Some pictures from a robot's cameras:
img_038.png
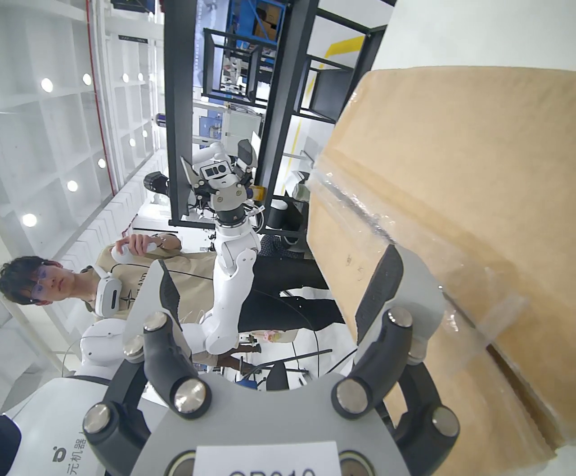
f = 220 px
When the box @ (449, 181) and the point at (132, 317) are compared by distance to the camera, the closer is the point at (132, 317).
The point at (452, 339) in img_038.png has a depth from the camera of 135 millimeters.
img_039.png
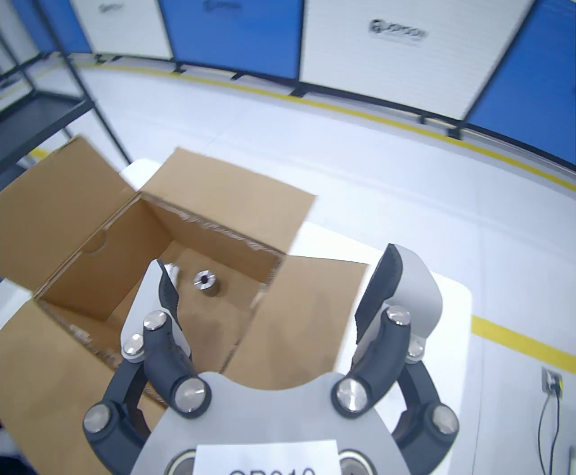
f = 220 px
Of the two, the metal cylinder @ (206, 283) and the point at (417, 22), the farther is the point at (417, 22).
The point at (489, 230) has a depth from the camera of 1301 millimeters.
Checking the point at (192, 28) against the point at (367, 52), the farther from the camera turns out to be the point at (192, 28).
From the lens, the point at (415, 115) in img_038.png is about 172 millimeters away.
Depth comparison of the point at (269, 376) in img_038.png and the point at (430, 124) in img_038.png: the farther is the point at (269, 376) in img_038.png.
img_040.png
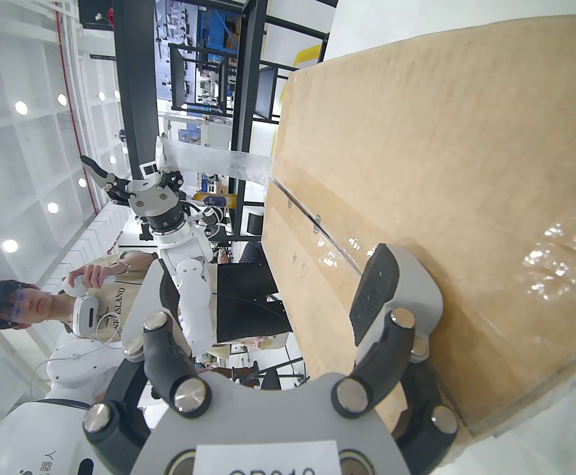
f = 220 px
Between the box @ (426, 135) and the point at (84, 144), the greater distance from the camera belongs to the point at (84, 144).
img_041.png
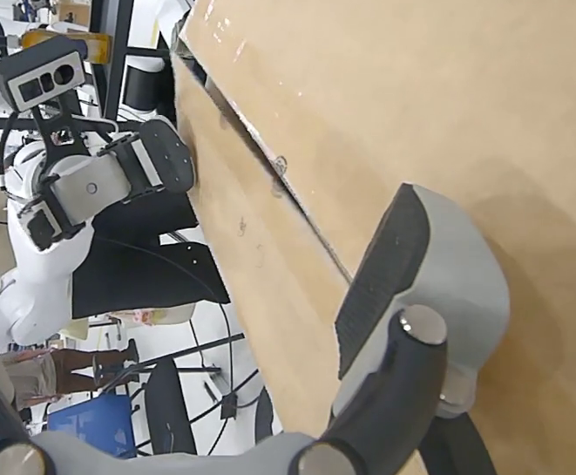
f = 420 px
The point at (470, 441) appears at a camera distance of 88 millimeters.
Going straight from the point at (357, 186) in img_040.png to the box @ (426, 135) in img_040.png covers 51 millimeters.
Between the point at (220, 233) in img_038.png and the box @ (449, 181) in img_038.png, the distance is 424 millimeters.
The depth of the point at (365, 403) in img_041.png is 73 millimeters.
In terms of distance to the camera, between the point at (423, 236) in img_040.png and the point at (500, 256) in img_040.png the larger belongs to the point at (423, 236) in img_040.png.
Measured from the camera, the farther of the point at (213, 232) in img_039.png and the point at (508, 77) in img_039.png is the point at (508, 77) in img_039.png.
